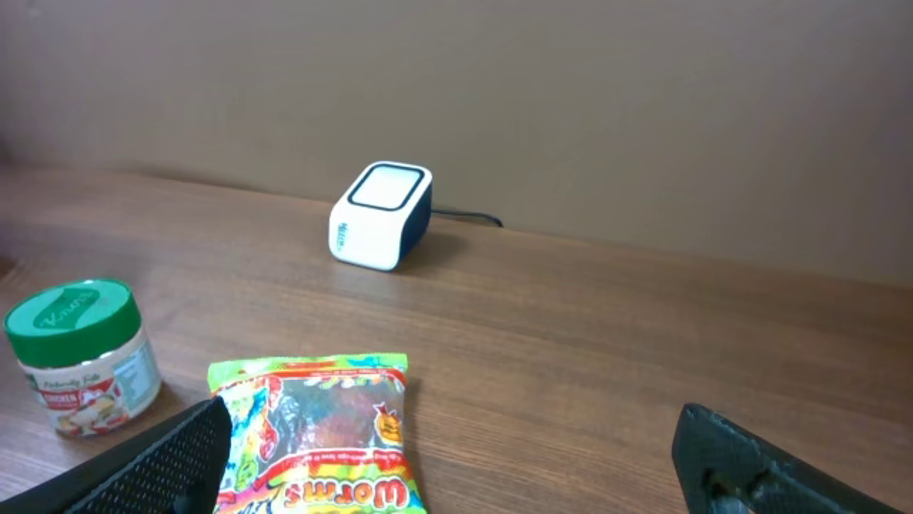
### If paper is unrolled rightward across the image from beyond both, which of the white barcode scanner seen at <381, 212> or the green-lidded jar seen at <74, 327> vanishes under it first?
the green-lidded jar

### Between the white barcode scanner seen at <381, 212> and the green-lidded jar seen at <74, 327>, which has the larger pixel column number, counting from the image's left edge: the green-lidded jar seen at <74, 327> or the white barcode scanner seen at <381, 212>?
the white barcode scanner

